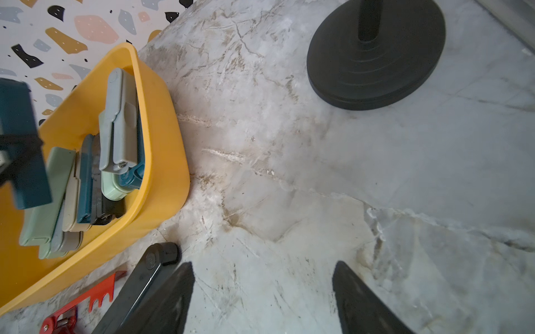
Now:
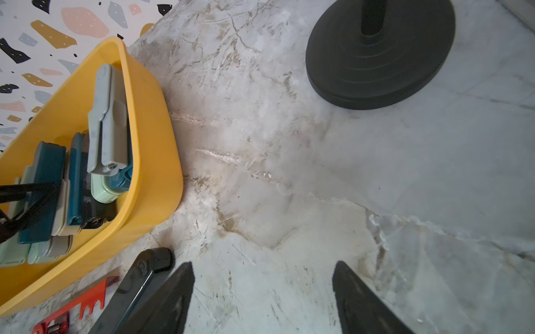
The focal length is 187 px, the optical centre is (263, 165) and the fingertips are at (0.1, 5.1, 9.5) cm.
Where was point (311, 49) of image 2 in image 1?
[312, 54]
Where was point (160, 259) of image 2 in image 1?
[168, 252]
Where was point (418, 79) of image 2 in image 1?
[411, 81]
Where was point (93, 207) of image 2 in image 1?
[102, 205]
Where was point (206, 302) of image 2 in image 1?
[211, 293]
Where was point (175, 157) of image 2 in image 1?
[183, 156]
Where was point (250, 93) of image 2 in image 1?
[254, 95]
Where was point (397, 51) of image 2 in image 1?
[392, 56]
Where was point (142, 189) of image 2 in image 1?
[153, 185]
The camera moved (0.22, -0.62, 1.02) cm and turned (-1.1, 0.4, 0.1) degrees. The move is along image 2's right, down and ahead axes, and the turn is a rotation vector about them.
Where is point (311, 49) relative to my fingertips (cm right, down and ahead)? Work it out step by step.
Same point in image 1: (312, 54)
Lens distortion: small
Corrected for the turn = (312, 54) rotated by (1.1, -0.4, -0.1) degrees = (311, 49)
Disparity in x = 311 - 311 = 0 px, too small to triangulate
Depth ≈ 18.4 cm
Right of the camera ≈ 4.7 cm
Down from the camera ≈ -10.6 cm
Offset = (right, down, depth) - fingertips = (4.7, -10.6, 18.4) - (0.1, 5.1, 9.5) = (4.6, -15.7, 8.9) cm
If I closed now, would that point be between the fingertips? no
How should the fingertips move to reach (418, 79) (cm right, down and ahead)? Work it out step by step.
Same point in image 1: (411, 81)
Lens distortion: small
Corrected for the turn = (411, 81) rotated by (1.1, -0.4, -0.1) degrees = (410, 77)
Disparity in x = 410 - 418 = -8 px, too small to triangulate
Depth ≈ 14.2 cm
Right of the camera ≈ 11.8 cm
Down from the camera ≈ -6.1 cm
Offset = (right, down, depth) - fingertips = (11.8, -6.1, 14.2) - (0.1, 5.1, 9.5) = (11.7, -11.2, 4.7) cm
If I closed now, would that point be between the fingertips? no
